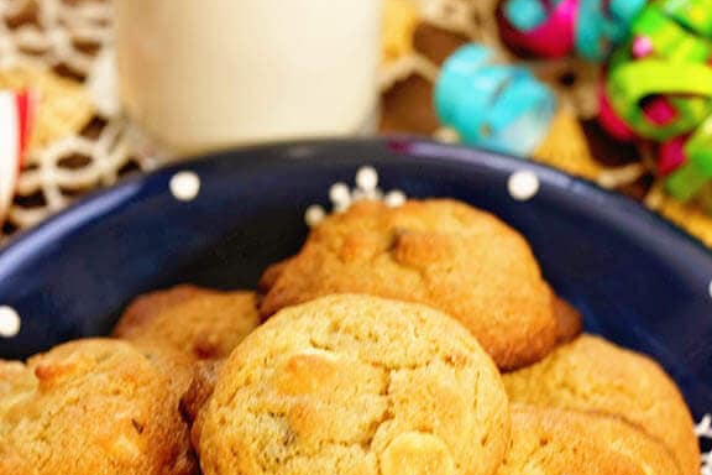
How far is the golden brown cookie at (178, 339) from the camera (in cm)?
57.9
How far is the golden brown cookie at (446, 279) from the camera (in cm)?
57.5
